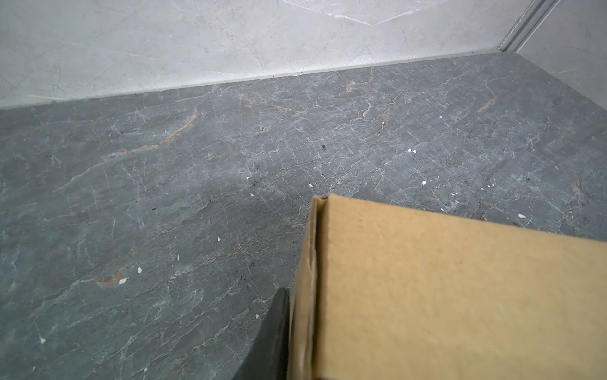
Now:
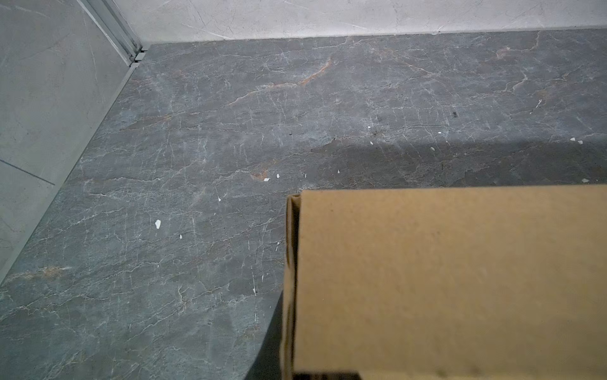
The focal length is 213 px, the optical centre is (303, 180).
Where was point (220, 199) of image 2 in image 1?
[44, 338]
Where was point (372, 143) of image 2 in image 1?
[252, 195]
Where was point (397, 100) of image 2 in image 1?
[271, 144]
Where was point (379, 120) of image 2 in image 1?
[257, 167]
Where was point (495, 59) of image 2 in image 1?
[346, 92]
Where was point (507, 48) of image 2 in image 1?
[353, 83]
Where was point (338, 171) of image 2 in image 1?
[218, 239]
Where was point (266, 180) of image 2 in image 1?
[123, 281]
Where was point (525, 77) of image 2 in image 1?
[370, 105]
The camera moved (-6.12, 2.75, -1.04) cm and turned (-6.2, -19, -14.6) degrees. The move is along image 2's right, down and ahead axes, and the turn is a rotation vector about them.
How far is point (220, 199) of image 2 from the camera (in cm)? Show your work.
In image 1: (44, 338)
Lens distortion: small, but non-square pixels can throw off triangulation
Depth ≈ 24.8 cm
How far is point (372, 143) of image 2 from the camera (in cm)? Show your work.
In image 1: (252, 195)
Lens distortion: small
Without the rotation = (252, 195) rotated by (6.2, 19, 14.6) degrees = (324, 168)
Disparity in x = 324 − 372 = -48 px
Pixels from centre = 324 − 303 = 21 px
Depth = (focal length × move right − pixels from centre × move ahead) ÷ disparity = (213 × (-6.12) − 21 × (-1.04)) ÷ (-48) = (-1303.56 − (-21.84)) ÷ (-48) = -1281.72 ÷ (-48) = 26.7 cm
